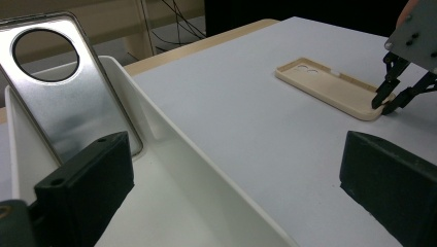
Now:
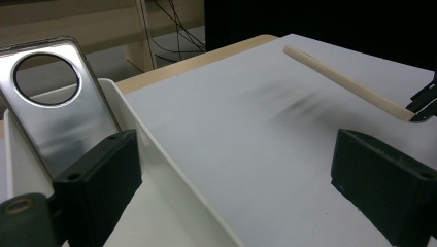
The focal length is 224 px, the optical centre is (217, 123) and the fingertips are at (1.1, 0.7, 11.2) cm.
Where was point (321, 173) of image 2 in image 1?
[328, 154]
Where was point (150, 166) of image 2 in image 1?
[155, 142]
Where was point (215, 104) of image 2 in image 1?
[219, 85]
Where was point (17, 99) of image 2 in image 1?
[17, 75]
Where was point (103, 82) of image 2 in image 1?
[104, 60]
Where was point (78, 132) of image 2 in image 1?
[81, 109]
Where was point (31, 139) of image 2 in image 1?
[34, 115]
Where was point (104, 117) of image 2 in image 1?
[106, 95]
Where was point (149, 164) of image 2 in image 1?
[154, 140]
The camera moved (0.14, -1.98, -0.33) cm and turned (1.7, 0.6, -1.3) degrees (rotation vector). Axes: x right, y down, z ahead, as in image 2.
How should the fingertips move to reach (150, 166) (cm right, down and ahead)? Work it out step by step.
Same point in image 1: (155, 142)
Lens distortion: small
With the camera's turn undone = (155, 142) rotated by (-1.7, -0.6, 1.3) degrees = (152, 147)
Shift in y = 147 - 166 = -19 px
Pixels from centre = 147 - 123 = 24 px
Depth = (focal length * move down - pixels from centre * move ahead) / shift = (224 * (-1.98) - 24 * (-0.33)) / (-19) = (-443.52 - (-7.92)) / (-19) = -435.6 / (-19) = 22.9 cm
Right of the camera = (x - centre x) * depth / focal length = (150 - 217) * 22.9 / 224 = -6.8 cm
Down from the camera = (y - centre y) * depth / focal length = (166 - 123) * 22.9 / 224 = 4.4 cm
From the fingertips = (right, down, depth) - fingertips = (-6.8, 4.4, 22.9) - (1.1, 0.7, 11.2) = (-7.9, 3.7, 11.7) cm
Is that point where the fingertips would close? no
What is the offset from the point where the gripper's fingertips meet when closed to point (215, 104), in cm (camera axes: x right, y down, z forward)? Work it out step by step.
Same point in image 1: (219, 85)
Lens distortion: small
With the camera's turn undone = (219, 85) rotated by (-1.7, -0.6, 1.3) degrees = (217, 92)
Shift in y = 92 - 104 = -12 px
Pixels from centre = 92 - 123 = -31 px
Depth = (focal length * move down - pixels from centre * move ahead) / shift = (224 * (-1.98) - (-31) * (-0.33)) / (-12) = (-443.52 - 10.23) / (-12) = -453.75 / (-12) = 37.8 cm
Right of the camera = (x - centre x) * depth / focal length = (215 - 217) * 37.8 / 224 = -0.3 cm
Down from the camera = (y - centre y) * depth / focal length = (104 - 123) * 37.8 / 224 = -3.2 cm
From the fingertips = (right, down, depth) - fingertips = (-0.3, -3.2, 37.8) - (1.1, 0.7, 11.2) = (-1.4, -3.9, 26.6) cm
Is that point where the fingertips would close? no
